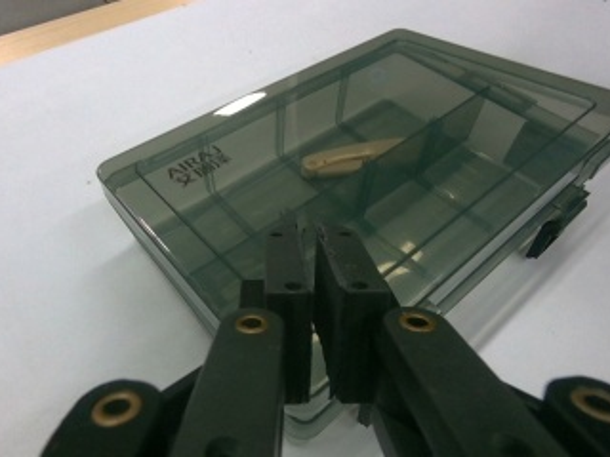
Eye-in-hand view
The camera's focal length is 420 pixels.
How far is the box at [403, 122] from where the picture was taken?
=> 27.4 centimeters
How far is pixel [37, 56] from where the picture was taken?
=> 30.8 centimeters
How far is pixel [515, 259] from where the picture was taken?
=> 21.3 centimeters
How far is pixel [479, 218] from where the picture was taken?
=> 22.7 centimeters
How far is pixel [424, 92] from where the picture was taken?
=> 26.5 centimeters
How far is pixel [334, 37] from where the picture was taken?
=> 34.2 centimeters
